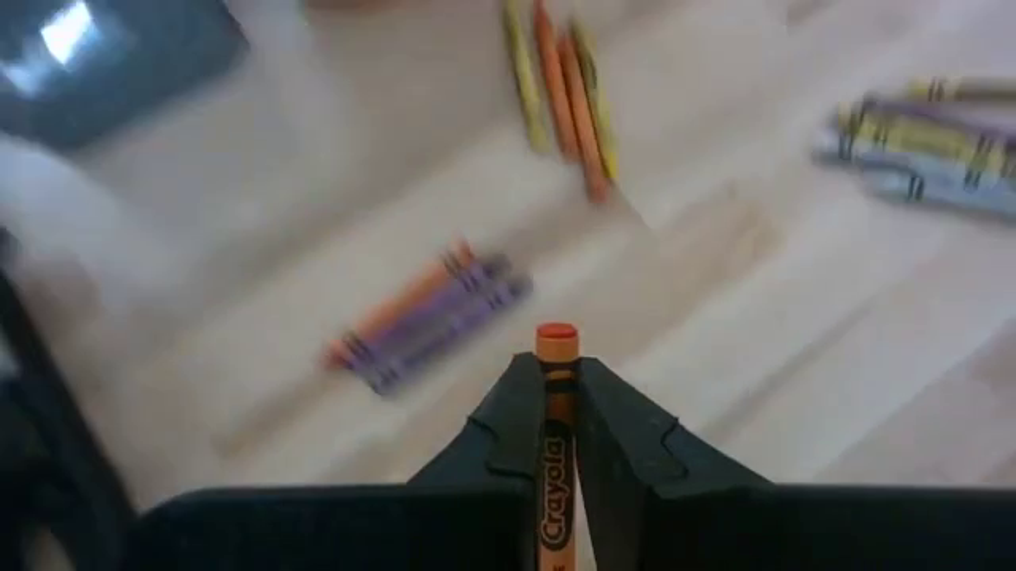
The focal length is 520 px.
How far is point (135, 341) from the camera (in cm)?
25.2
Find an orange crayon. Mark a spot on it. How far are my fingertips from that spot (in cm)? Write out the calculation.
Where the fingertips would meet: at (560, 380), depth ≈ 11.0 cm
Orange crayon: at (442, 268), depth ≈ 25.4 cm
Ahead = object depth - fingertip depth = 25.4 - 11.0 = 14.4 cm
Right of the fingertips ≈ -4.5 cm
Down from the fingertips ≈ -3.0 cm
Total distance = sqrt(ahead^2 + right^2 + down^2) = sqrt(14.4^2 + (-4.5)^2 + (-3.0)^2) = 15.4 cm
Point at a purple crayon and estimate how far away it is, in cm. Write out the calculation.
Location: (389, 371)
Opposite edges: (365, 380), (531, 285)
Span in the image = sqrt((531 - 365)^2 + (380 - 285)^2) = 191 px
Actual span ≈ 9.2 cm
Depth = focal length * actual span / span in the image = 520 * 9.2 / 191 = 25.0 cm
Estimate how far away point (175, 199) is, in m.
0.264
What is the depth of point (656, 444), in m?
0.068
